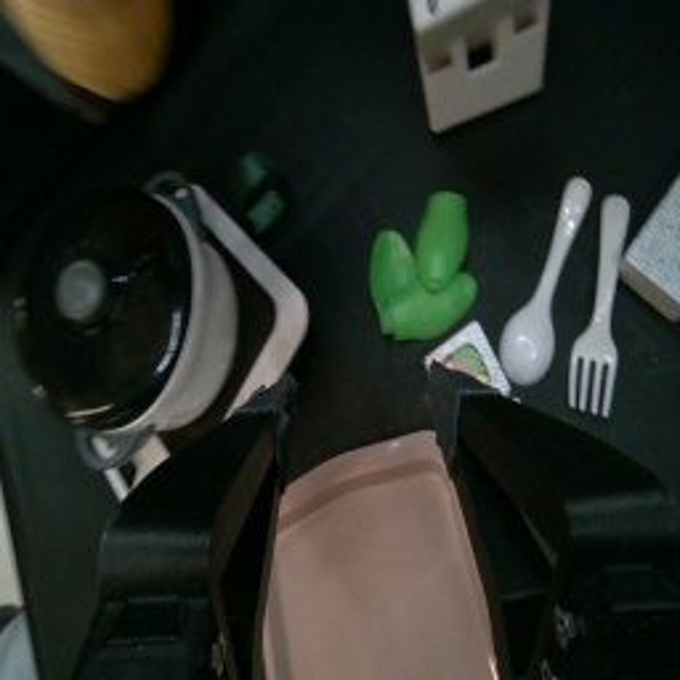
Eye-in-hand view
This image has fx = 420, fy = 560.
- the white spoon distance to camera: 23.5 centimetres.
- the pink tray at (370, 564) depth: 24.4 centimetres.
